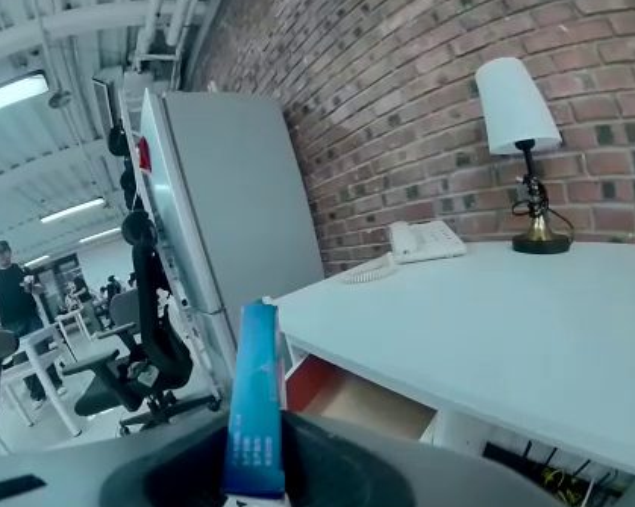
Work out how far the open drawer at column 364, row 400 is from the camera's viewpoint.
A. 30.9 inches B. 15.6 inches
B
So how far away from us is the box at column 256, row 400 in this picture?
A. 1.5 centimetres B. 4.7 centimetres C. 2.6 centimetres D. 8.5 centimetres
D
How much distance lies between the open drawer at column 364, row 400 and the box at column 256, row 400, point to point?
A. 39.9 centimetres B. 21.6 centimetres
A
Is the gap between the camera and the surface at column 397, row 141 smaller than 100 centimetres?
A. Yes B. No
A
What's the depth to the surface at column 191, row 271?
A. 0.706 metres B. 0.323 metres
A
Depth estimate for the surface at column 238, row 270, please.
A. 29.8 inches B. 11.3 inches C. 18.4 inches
A
